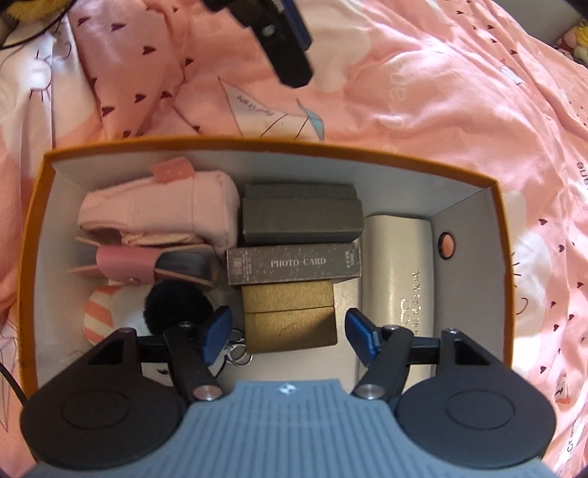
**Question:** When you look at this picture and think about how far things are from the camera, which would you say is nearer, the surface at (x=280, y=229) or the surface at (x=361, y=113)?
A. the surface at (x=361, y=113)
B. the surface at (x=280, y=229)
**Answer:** B.

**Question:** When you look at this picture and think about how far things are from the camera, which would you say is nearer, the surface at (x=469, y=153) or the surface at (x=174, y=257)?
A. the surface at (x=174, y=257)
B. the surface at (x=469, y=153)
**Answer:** A.

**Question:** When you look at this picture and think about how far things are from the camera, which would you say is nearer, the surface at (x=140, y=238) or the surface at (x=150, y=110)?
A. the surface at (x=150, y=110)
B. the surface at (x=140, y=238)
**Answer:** B.

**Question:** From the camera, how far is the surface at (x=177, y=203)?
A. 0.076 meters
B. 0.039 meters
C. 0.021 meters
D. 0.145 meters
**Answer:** D.

